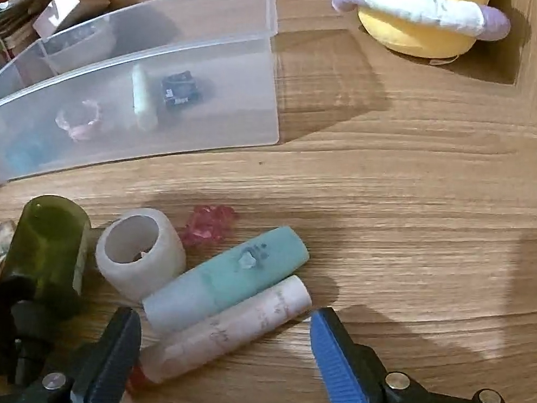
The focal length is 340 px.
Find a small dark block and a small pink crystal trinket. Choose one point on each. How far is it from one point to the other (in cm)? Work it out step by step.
Small dark block: pixel (181, 92), depth ~ 17.2 cm
Small pink crystal trinket: pixel (211, 225), depth ~ 16.7 cm
Offset across the image ~ 7.5 cm
Depth offset = 17.2 - 16.7 = 0.5 cm
Distance = sqrt(offset across the image**2 + depth offset**2) = sqrt(7.5**2 + 0.5**2) = 7.5 cm
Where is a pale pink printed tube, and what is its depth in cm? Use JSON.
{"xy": [224, 333], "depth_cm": 11.7}
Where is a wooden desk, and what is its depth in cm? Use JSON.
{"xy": [392, 208], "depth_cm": 15.0}
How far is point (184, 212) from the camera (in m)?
0.18
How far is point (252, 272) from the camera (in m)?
0.13
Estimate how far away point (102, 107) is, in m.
0.18
